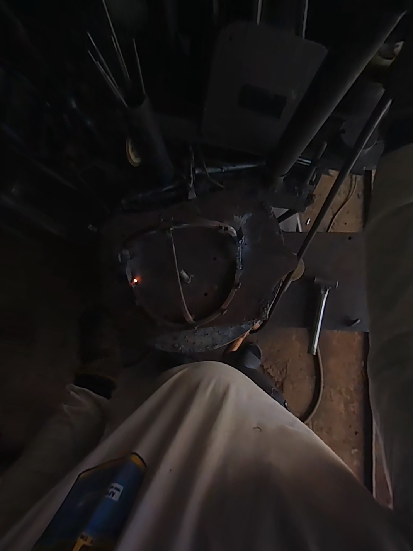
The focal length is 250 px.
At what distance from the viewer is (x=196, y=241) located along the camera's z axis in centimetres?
53.3

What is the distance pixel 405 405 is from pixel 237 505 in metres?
0.152

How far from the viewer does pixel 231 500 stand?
7.40 inches

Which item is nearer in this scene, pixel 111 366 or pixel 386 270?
pixel 386 270

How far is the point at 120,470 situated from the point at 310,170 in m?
0.627

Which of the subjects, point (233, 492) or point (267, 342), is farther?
point (267, 342)

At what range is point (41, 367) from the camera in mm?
1517

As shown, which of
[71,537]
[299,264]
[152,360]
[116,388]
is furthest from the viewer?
[299,264]

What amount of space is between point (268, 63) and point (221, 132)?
141mm

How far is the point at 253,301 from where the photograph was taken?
20.03 inches

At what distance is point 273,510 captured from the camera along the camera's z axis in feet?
0.573

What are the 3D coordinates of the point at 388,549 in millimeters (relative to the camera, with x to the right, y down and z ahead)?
(105, 158, 133)

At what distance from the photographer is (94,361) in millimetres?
453

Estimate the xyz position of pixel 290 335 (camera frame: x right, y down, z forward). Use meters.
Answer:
(0.435, 0.315, 1.259)

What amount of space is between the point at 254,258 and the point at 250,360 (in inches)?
32.95

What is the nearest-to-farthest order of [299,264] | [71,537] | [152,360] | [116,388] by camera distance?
[71,537] < [116,388] < [152,360] < [299,264]

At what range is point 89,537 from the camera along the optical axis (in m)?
0.168

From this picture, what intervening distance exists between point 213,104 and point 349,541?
2.112 feet

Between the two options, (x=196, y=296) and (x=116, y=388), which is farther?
(x=196, y=296)

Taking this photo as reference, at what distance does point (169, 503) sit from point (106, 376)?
1.012 feet

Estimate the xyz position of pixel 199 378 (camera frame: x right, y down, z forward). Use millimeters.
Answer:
(-10, 151, 356)

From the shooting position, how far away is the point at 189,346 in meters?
0.517

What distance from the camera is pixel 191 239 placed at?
20.95 inches
